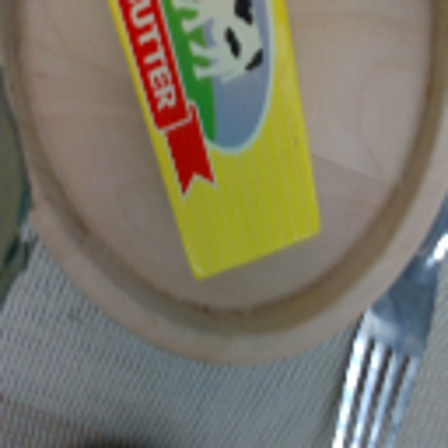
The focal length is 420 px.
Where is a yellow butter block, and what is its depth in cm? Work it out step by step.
Location: (215, 82)
Edge pixels: (155, 140), (299, 95)
Size in pixels = √((299 - 155)² + (140 - 95)²) = 151 px
Actual size ≈ 3.2 cm
Distance from the camera = focal length · actual size / size in pixels = 420 · 3.2 / 151 = 8.9 cm
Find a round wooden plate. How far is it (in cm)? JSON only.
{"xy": [372, 75], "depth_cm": 10.9}
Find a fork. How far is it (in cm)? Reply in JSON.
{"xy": [390, 341], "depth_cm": 13.4}
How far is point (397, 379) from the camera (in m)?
0.138
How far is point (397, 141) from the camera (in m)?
0.114
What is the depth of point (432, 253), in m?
0.124
